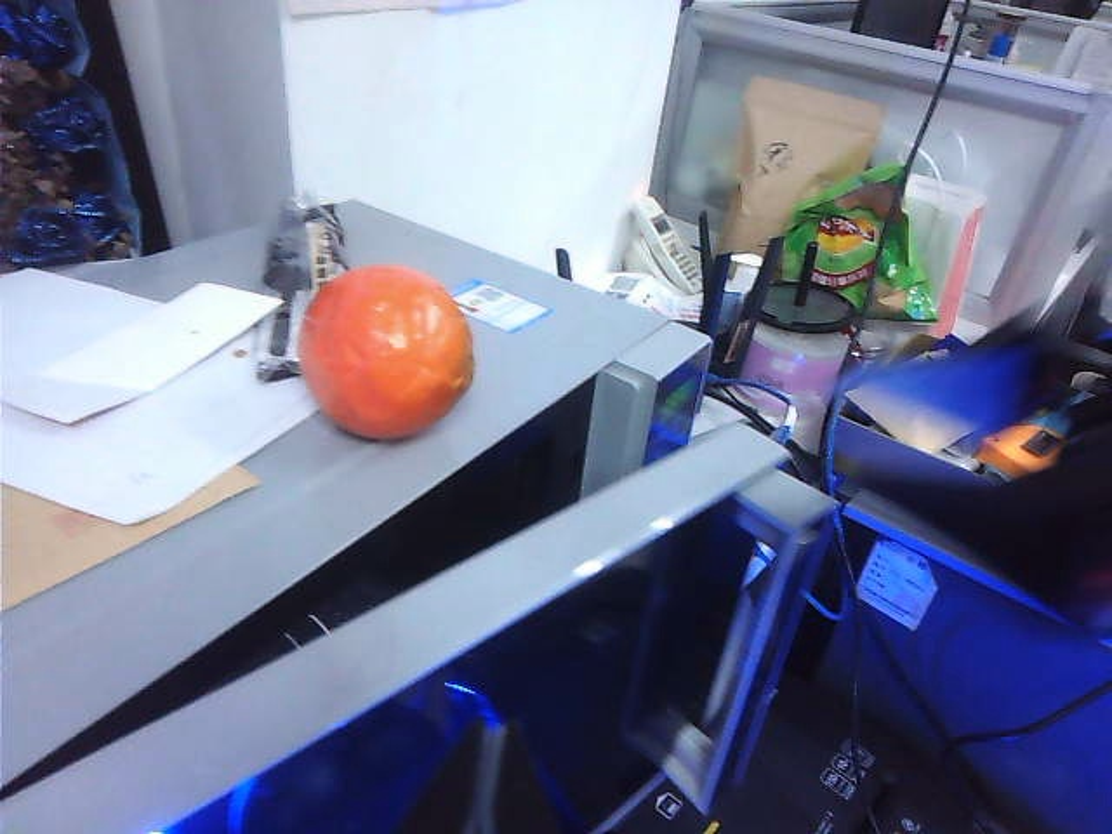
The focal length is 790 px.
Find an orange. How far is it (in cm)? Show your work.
Position in the image: (386, 350)
Opposite edges: (386, 264), (386, 440)
Size in the image = 440 - 264 = 176 px
True size ≈ 7.7 cm
Distance from the camera = focal length × true size / size in the image = 790 × 7.7 / 176 = 34.6 cm
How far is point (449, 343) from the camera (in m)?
0.337
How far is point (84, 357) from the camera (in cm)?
39.1
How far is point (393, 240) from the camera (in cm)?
56.3
